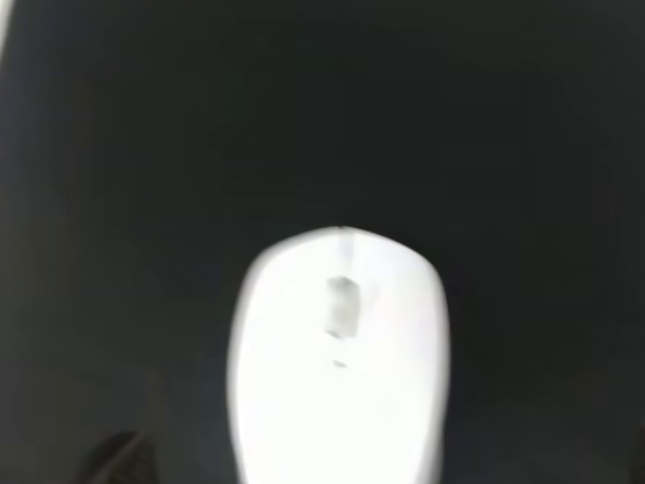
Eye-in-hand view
In the approach direction, what's the distance between the fingertips and the mouse? Report lengths in inches.
Estimated 3.5 inches.

Which direction and how far sideways to align the fingertips with the mouse? Report lengths in inches.
Probably 0.4 inches to the left.

